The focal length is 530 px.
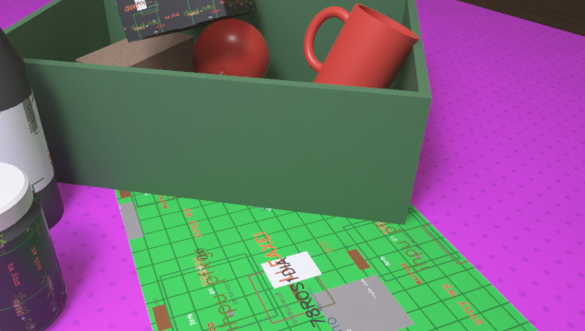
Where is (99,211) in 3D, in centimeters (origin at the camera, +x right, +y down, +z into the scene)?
(-16.8, 4.0, 45.0)

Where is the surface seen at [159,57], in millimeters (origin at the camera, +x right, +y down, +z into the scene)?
(-140, -114, 549)

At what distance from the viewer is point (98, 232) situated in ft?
1.40

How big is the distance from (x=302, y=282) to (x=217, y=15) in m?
0.23

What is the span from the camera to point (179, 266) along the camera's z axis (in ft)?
1.31

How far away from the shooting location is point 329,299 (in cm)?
38.0

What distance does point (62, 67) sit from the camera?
41.2cm

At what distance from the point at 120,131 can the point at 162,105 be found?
0.05m

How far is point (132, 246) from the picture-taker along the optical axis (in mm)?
416

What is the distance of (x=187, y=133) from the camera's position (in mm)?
431

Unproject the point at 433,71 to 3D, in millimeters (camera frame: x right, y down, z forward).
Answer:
(189, -126, 719)

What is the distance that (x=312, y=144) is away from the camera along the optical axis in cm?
42.0

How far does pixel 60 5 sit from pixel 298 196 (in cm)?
33.4

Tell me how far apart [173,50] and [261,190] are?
0.21m

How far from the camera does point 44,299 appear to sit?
0.33 meters

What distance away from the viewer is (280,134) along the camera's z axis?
419mm
